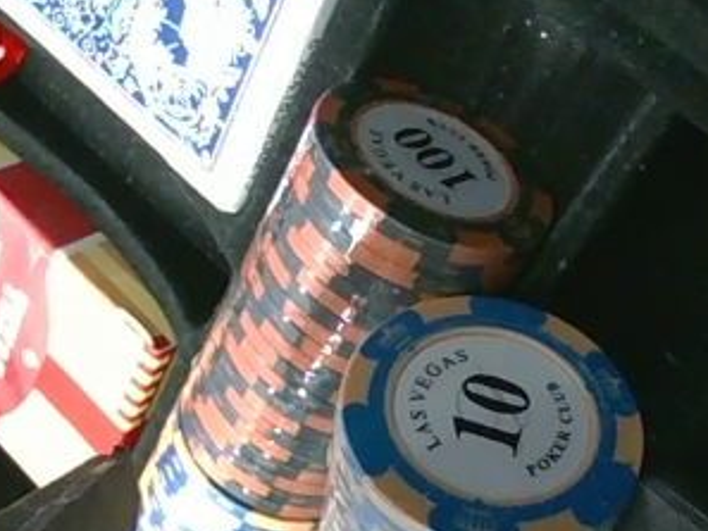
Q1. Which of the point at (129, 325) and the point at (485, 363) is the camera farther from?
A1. The point at (129, 325) is the farther one.

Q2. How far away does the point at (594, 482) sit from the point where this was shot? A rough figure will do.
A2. 5 inches.

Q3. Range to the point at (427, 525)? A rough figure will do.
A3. It's roughly 5 inches from the lens.

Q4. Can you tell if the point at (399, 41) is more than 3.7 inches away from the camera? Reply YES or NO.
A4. YES

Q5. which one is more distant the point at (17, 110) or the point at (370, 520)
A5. The point at (17, 110) sits farther back.

